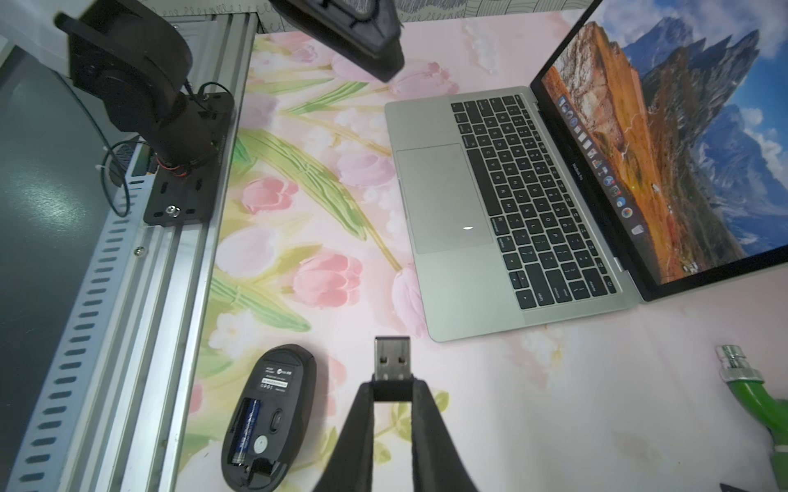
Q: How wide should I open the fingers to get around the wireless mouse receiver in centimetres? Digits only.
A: 1.2
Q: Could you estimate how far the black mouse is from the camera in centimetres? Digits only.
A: 21.6
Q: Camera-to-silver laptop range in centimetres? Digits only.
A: 32.5
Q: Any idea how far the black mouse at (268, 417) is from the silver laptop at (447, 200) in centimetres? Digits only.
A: 26.2
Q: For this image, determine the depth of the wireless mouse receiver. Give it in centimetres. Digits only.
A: 9.2
